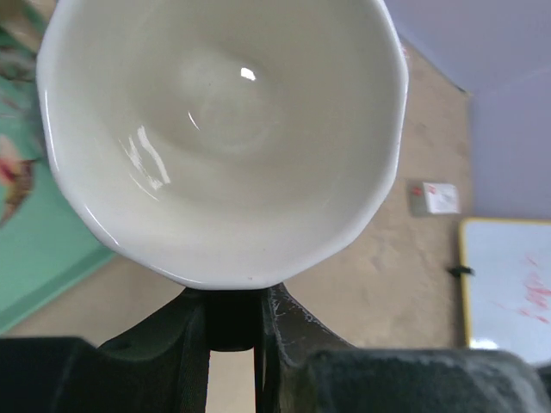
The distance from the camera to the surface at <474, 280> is 0.69 m.
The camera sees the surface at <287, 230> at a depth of 0.10 m.
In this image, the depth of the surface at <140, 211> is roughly 0.09 m.
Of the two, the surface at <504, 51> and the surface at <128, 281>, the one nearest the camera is the surface at <128, 281>.
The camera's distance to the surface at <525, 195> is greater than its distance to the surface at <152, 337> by 0.74 m.
